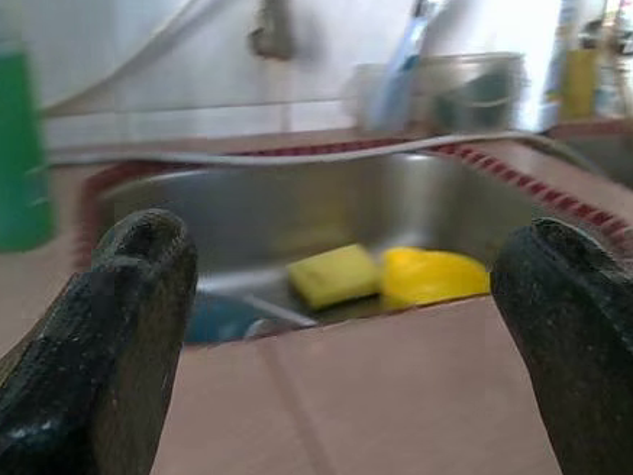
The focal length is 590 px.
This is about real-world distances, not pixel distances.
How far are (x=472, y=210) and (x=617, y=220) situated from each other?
0.575 feet

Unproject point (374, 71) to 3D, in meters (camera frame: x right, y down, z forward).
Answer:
(0.066, -0.194, 0.670)

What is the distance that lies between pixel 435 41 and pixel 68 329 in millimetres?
741

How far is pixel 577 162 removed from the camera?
0.75 metres

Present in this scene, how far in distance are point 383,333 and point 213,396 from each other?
10.1 cm

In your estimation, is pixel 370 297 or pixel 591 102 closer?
pixel 370 297

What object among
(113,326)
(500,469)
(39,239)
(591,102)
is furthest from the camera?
(591,102)

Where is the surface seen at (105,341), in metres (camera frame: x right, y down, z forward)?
(-0.024, 0.012, 0.065)

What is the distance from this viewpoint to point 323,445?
0.25 meters

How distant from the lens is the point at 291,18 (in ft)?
2.15

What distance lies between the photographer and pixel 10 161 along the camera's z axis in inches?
14.63

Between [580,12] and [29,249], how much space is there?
2.493ft

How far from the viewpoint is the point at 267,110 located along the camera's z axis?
2.264 ft

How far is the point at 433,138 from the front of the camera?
682mm

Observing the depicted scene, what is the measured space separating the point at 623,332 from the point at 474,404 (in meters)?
0.22

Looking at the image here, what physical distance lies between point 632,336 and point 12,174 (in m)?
0.39

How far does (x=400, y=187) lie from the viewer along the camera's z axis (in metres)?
0.68

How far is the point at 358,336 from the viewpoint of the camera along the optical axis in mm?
324

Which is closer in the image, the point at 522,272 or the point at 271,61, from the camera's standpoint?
the point at 522,272

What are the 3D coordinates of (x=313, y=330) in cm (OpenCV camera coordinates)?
(-0.2, 5.1, 32.8)

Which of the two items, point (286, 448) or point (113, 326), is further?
point (286, 448)

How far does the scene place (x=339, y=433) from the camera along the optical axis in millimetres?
258

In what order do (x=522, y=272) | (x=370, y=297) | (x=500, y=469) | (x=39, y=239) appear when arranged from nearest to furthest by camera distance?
(x=522, y=272)
(x=500, y=469)
(x=39, y=239)
(x=370, y=297)
